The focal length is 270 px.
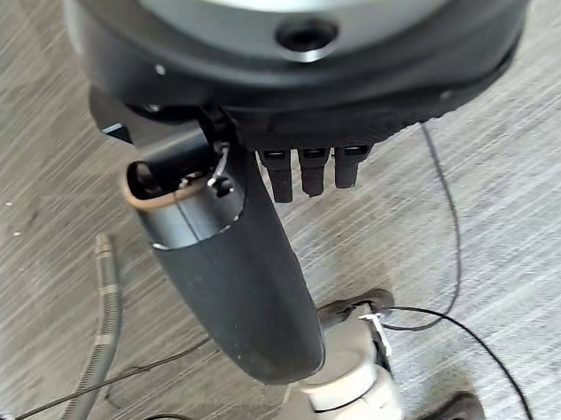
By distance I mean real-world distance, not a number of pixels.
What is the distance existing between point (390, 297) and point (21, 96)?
1212 millimetres

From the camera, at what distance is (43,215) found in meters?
0.78

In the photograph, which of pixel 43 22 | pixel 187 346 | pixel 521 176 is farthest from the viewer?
pixel 43 22

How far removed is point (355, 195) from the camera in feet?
1.88

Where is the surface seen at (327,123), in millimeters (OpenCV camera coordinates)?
(11, -20, 64)

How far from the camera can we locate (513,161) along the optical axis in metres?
0.51

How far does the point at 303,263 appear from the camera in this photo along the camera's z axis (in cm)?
58.9

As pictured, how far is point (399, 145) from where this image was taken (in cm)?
55.6

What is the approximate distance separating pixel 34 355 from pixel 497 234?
1219mm

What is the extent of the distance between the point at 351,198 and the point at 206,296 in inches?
20.84

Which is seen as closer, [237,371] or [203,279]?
[203,279]

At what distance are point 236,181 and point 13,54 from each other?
129.1 cm

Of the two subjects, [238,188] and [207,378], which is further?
[207,378]

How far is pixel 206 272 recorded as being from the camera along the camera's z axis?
0.236 ft

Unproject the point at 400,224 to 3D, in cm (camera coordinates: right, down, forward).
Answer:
(24.4, 3.0, 54.8)

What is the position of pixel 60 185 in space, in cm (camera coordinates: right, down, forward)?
(-63.4, -7.0, 77.3)

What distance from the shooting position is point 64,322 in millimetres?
735

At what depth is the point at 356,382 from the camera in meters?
0.24

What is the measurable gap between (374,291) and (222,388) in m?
0.41

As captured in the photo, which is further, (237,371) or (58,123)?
(58,123)

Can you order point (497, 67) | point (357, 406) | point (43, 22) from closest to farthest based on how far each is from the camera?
point (497, 67), point (357, 406), point (43, 22)

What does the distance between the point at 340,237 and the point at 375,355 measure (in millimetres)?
306

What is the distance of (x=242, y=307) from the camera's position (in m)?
0.08
